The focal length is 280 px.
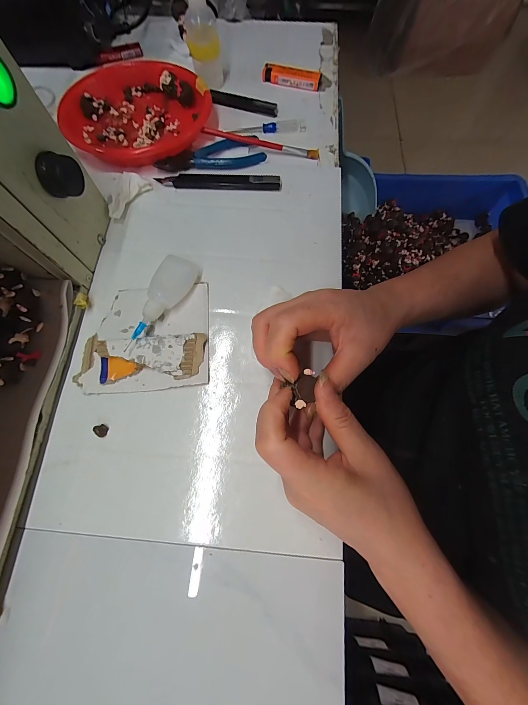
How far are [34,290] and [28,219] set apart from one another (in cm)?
6.4

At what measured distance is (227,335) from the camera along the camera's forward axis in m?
0.269

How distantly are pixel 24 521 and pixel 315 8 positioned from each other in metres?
2.080

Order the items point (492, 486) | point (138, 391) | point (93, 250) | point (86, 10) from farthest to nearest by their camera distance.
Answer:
point (86, 10) → point (93, 250) → point (138, 391) → point (492, 486)

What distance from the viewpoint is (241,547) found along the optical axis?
218mm

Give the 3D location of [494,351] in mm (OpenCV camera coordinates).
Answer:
(169, -1, 206)

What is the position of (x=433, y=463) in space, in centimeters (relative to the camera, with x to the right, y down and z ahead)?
(15.7, 10.2, 26.0)

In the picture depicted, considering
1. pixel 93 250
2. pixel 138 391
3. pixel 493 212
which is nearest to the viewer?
pixel 138 391

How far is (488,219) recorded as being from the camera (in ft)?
2.508

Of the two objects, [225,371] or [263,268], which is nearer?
[225,371]

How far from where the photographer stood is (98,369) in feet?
0.839

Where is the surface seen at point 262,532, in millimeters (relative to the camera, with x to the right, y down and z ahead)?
(-1, 142, 222)

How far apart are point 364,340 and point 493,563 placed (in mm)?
171

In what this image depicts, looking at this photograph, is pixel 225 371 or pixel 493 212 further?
pixel 493 212

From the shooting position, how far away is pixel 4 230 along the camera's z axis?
20.1 cm

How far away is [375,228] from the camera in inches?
27.39

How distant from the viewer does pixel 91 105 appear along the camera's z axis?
0.346m

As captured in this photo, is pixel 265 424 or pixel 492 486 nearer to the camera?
pixel 265 424

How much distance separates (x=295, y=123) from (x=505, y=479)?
1.401ft

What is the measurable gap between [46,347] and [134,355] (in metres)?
0.079

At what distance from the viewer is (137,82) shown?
37.1cm

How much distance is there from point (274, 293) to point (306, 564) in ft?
0.755

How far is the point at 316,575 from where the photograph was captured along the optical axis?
8.35 inches
